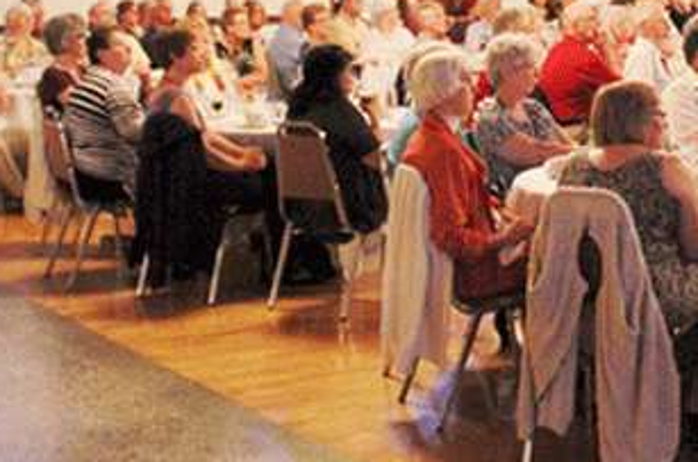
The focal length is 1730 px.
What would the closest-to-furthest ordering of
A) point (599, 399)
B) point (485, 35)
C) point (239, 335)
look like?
point (599, 399) < point (239, 335) < point (485, 35)

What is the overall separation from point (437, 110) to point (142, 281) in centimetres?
259

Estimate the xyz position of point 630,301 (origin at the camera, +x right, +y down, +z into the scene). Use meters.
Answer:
(0.77, 0.19, 4.69)

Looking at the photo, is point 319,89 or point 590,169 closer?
point 590,169

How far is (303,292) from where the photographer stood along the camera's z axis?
7.78 metres

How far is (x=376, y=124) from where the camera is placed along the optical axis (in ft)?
27.4

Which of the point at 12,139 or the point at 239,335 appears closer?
the point at 239,335

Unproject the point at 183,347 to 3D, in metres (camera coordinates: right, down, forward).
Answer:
(-0.64, 0.44, 6.73)

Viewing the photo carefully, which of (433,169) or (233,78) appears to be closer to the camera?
(433,169)

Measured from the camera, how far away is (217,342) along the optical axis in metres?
6.80

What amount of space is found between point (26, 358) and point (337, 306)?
1460 millimetres

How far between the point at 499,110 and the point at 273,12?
941 centimetres

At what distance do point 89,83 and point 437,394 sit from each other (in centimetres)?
278

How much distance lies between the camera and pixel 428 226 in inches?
210

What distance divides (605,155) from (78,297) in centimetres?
353

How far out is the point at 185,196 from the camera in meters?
7.48

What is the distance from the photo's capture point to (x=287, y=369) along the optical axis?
6.30 meters

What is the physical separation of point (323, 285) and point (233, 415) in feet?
7.51

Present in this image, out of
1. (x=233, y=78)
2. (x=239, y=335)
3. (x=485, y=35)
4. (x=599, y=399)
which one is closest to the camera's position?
(x=599, y=399)

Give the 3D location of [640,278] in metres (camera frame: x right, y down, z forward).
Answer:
(0.79, 0.13, 4.67)

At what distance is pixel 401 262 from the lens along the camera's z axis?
5.44 m

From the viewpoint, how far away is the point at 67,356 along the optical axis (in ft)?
21.5

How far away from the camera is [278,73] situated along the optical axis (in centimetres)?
1052
